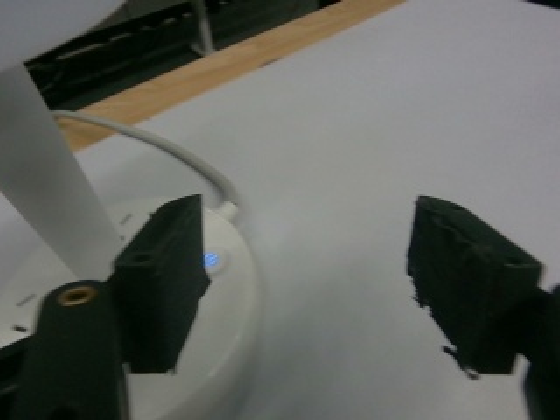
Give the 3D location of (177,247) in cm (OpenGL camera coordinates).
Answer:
(-2.2, -0.8, -8.0)

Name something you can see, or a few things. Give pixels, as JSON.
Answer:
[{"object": "white cable", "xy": [165, 149]}]

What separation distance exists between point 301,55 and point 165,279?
0.336 m

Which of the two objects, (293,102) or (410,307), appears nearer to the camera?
(410,307)

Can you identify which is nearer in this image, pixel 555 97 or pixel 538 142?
pixel 538 142

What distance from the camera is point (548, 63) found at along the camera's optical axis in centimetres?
32.6

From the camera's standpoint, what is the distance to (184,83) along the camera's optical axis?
14.99 inches

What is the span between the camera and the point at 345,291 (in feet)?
0.618

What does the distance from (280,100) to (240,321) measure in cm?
21.0

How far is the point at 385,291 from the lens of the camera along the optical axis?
0.614ft

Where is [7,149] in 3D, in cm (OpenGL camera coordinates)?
(-7.2, 1.6, -9.8)

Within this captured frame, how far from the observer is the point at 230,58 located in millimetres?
412

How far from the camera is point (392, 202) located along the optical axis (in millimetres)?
227

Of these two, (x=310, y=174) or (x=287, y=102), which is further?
(x=287, y=102)

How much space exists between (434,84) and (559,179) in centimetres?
12.5

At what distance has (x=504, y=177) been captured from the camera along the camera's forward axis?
23.6 centimetres

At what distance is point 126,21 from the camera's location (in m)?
1.806

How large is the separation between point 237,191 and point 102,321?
183 millimetres
